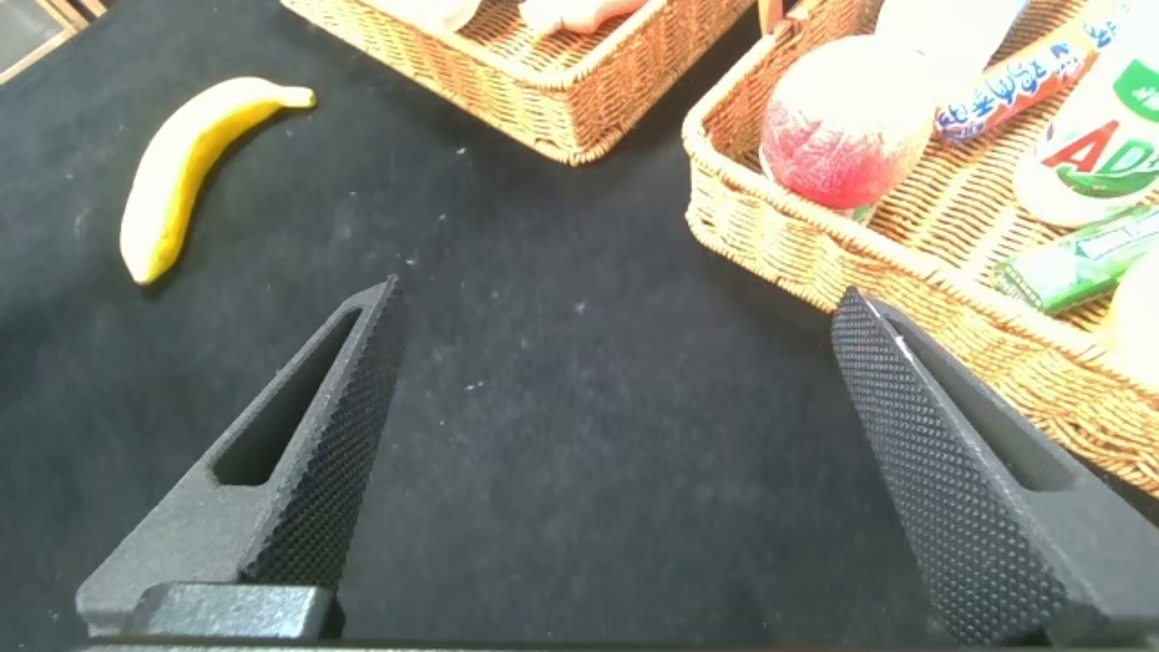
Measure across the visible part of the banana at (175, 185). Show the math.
Actual size ≈ 16.2 cm
Opposite edges: (120, 248), (266, 82)
Size in pixels = sqrt((266 - 120)^2 + (248 - 82)^2) = 221 px
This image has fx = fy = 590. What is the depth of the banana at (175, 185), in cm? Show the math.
Depth = focal length * actual size / size in pixels = 590 * 16.2 / 221 = 43.2 cm
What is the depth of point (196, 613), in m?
0.064
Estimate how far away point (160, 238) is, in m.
0.397
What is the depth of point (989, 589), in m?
0.072
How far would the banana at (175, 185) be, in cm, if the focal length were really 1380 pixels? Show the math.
Depth = focal length * actual size / size in pixels = 1380 * 16.2 / 221 = 101.2 cm
